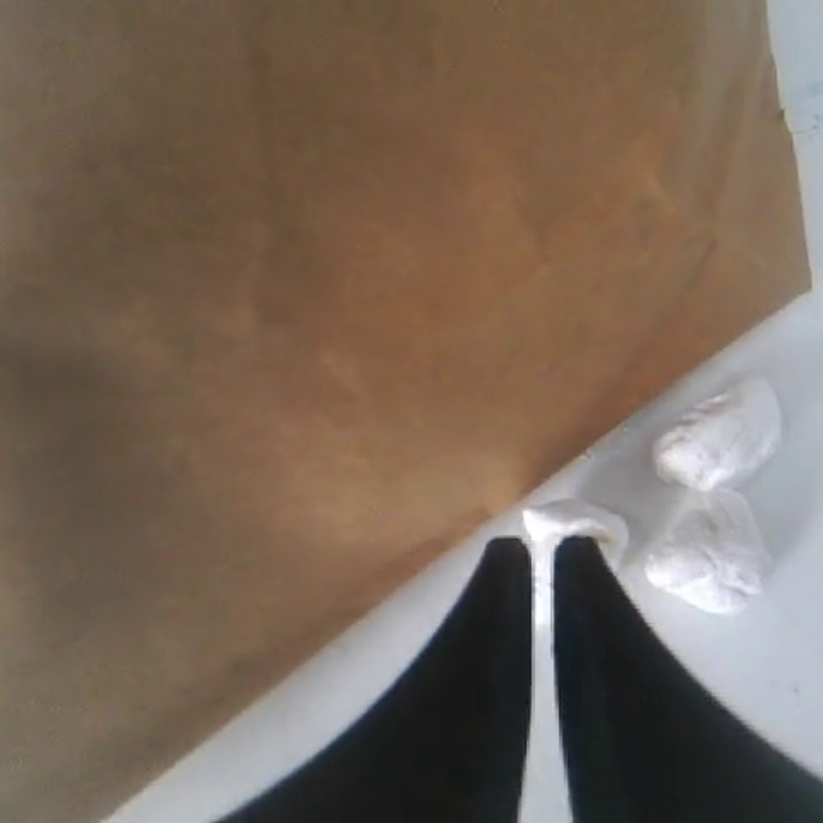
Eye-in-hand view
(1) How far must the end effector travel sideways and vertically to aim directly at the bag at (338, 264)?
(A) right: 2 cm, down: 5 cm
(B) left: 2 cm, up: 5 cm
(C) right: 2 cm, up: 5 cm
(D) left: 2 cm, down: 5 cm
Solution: B
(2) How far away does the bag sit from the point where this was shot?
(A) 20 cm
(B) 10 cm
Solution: B
